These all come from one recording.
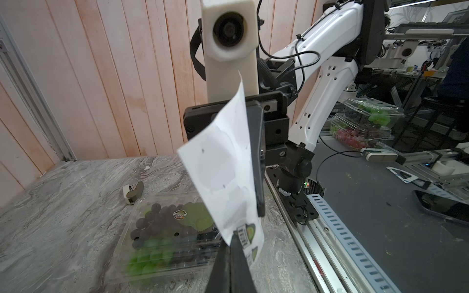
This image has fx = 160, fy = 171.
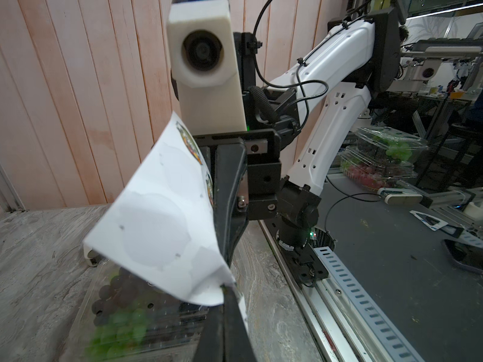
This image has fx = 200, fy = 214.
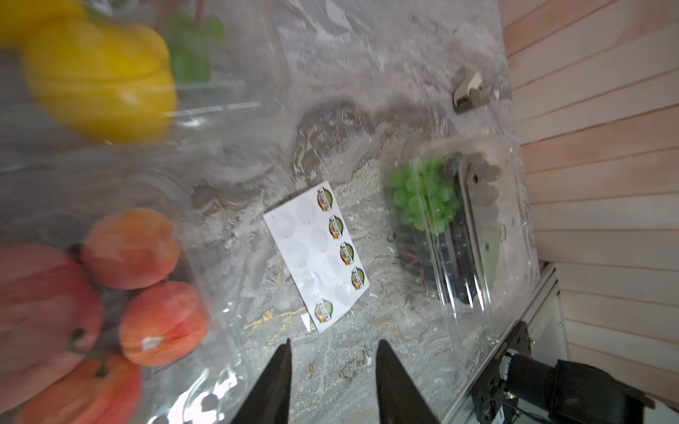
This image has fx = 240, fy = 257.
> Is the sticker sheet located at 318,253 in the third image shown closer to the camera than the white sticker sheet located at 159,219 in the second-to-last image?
No
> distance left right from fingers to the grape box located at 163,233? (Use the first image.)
11.9 cm to the left
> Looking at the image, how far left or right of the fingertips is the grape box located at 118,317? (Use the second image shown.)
14.2 cm to the left
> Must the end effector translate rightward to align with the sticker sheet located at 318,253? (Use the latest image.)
No
